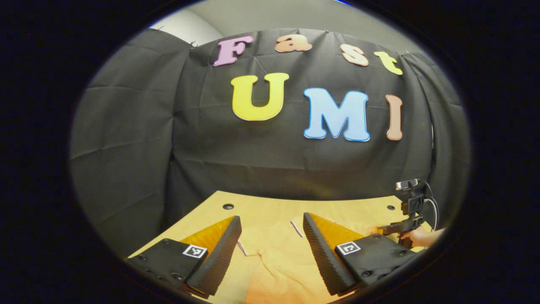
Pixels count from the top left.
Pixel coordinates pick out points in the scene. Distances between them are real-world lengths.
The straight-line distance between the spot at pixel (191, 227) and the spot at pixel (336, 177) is 31in.
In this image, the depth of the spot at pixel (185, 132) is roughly 32in.
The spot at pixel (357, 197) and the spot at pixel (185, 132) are 50in apart.
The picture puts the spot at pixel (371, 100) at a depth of 23in.
